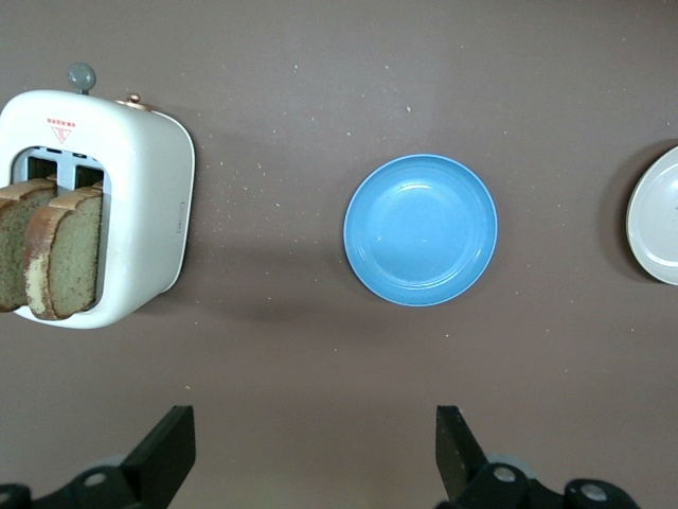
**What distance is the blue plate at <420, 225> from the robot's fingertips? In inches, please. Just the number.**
16.1

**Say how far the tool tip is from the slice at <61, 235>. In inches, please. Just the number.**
10.8

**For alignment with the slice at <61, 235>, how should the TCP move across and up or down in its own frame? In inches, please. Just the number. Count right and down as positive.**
-8.3, -2.6

